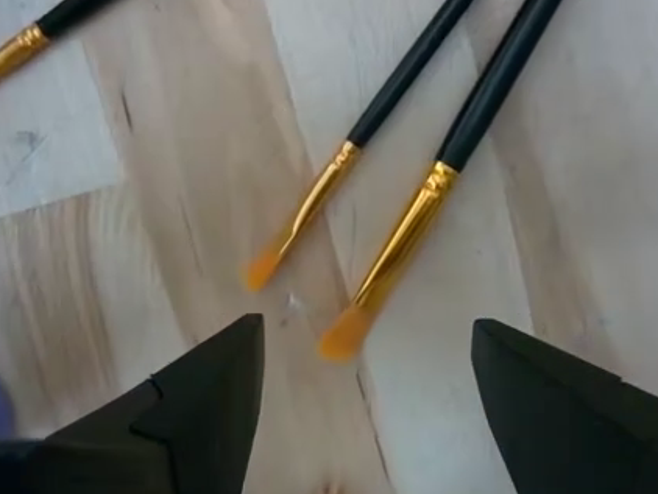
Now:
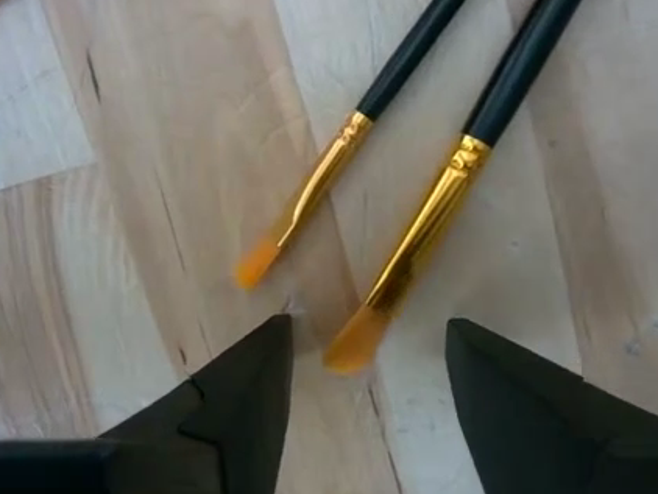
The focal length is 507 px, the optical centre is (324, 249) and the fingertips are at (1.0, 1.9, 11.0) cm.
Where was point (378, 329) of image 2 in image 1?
[365, 324]
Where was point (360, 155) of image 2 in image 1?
[351, 176]
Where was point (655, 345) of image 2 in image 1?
[601, 340]
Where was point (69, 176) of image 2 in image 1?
[104, 193]
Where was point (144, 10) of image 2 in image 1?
[170, 55]
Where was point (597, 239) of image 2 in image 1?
[551, 249]
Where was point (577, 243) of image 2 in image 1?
[534, 252]
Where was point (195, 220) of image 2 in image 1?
[209, 231]
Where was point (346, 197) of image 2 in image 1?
[339, 211]
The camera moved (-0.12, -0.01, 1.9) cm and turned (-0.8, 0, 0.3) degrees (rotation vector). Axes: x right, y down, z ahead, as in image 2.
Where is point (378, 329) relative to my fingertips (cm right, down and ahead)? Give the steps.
Same point in image 1: (365, 324)
Lens distortion: small, but the shift is too small to rely on once the turn is undone
Estimated depth ≈ 10.8 cm
Right of the camera = (x − centre x) × depth ÷ focal length = (378 − 324) × 10.8 ÷ 507 = 1.2 cm
Down from the camera = (y − centre y) × depth ÷ focal length = (329 − 249) × 10.8 ÷ 507 = 1.7 cm
Offset = (right, down, depth) − fingertips = (1.2, 1.7, 10.8) − (1.0, 1.9, 11.0) = (0.2, -0.2, -0.2) cm
Between the fingers? yes
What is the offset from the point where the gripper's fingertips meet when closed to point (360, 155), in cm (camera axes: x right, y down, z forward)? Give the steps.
Same point in image 1: (351, 176)
Lens distortion: small
Without the rotation = (351, 176) rotated by (0.8, 0, -0.3) degrees = (351, 169)
Parallax in y = 169 − 155 = 14 px
Pixels from centre = 169 − 249 = -80 px
Depth = (focal length × move down − pixels from centre × move ahead) ÷ parallax = (507 × (-0.01) − (-80) × 1.9) ÷ 14 = (-5.07 − (-152)) ÷ 14 = 146.93 ÷ 14 = 10.5 cm
Right of the camera = (x − centre x) × depth ÷ focal length = (360 − 324) × 10.5 ÷ 507 = 0.7 cm
Down from the camera = (y − centre y) × depth ÷ focal length = (155 − 249) × 10.5 ÷ 507 = -1.9 cm
Offset = (right, down, depth) − fingertips = (0.7, -1.9, 10.5) − (1.0, 1.9, 11.0) = (-0.3, -3.8, -0.5) cm
Between the fingers? no
